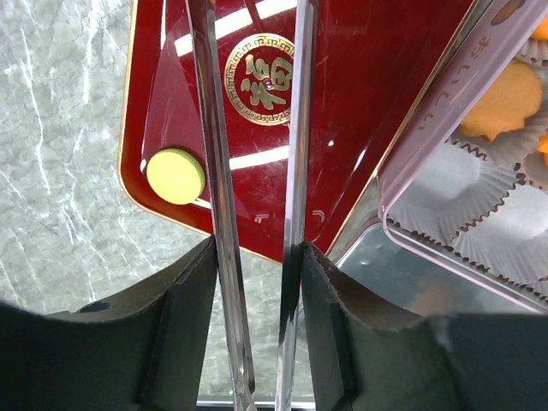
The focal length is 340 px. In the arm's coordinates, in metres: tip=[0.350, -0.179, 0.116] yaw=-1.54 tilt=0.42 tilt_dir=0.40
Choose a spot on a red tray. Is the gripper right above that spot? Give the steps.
Red tray: at (381, 47)
Going straight down, the gripper lands at: (288, 165)
Error right in the picture ≈ 0.051 m
Error up in the picture ≈ 0.077 m
Picture right, in the arm's axes = (cos(yaw), sin(yaw)) = (cos(-1.54), sin(-1.54)) = (0.031, -1.000)
Picture up, in the arm's axes = (-sin(yaw), cos(yaw)) = (1.000, 0.031)
Move = error right × picture right + error up × picture up = 0.051 × (0.031, -1.000) + 0.077 × (1.000, 0.031) = (0.079, -0.049) m
Target = tip + move = (0.350, -0.179) + (0.079, -0.049) = (0.429, -0.228) m
Length of the move = √(0.079² + (-0.049)²) = 0.093 m
Lined up (within 0.02 m)? 0.093 ≥ 0.02, so no
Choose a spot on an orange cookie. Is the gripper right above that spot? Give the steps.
Orange cookie: at (512, 98)
Going straight down, the gripper lands at: (288, 165)
Error right in the picture ≈ 0.119 m
Error up in the picture ≈ 0.055 m
Picture right, in the arm's axes = (cos(yaw), sin(yaw)) = (cos(-1.54), sin(-1.54)) = (0.031, -1.000)
Picture up, in the arm's axes = (-sin(yaw), cos(yaw)) = (1.000, 0.031)
Move = error right × picture right + error up × picture up = 0.119 × (0.031, -1.000) + 0.055 × (1.000, 0.031) = (0.059, -0.117) m
Target = tip + move = (0.350, -0.179) + (0.059, -0.117) = (0.409, -0.296) m
Length of the move = √(0.059² + (-0.117)²) = 0.131 m
Lined up (within 0.02 m)? 0.131 ≥ 0.02, so no
